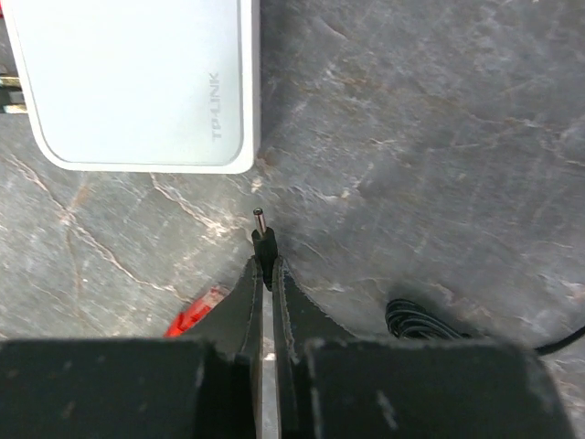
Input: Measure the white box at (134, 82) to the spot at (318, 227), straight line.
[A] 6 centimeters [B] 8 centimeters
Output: [B]
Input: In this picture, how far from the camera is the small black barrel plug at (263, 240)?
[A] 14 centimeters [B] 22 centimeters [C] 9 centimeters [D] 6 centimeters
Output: [A]
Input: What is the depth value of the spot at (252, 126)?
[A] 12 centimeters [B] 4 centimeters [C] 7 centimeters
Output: [A]
